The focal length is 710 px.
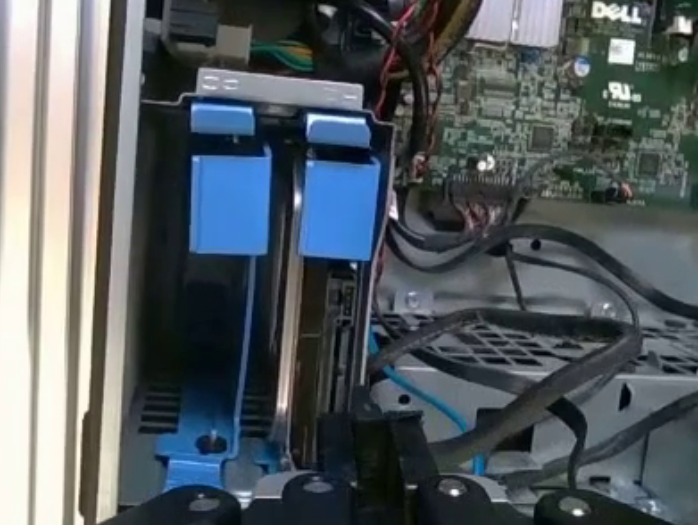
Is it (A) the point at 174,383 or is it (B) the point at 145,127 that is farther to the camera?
(A) the point at 174,383

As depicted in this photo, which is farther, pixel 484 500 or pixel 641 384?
pixel 641 384

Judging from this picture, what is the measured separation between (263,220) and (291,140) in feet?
0.086

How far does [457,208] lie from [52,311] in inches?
7.71

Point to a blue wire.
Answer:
(440,404)

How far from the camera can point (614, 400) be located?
0.936ft

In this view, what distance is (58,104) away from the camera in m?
0.309

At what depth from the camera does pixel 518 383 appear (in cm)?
25.0

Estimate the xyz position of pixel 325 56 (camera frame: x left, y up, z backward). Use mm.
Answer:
(9, 78, -265)

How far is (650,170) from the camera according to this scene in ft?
1.185

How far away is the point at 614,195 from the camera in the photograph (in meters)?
0.342

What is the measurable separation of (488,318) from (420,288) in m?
0.039

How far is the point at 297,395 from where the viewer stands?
202 mm

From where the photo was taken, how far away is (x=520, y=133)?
342mm

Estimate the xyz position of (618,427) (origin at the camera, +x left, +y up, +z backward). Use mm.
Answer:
(-106, -65, -286)

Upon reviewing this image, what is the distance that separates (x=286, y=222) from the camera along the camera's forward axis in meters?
0.203

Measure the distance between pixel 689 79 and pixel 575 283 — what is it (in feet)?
0.382

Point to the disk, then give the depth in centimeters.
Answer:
(329, 345), 20.1 centimeters

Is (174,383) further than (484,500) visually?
Yes
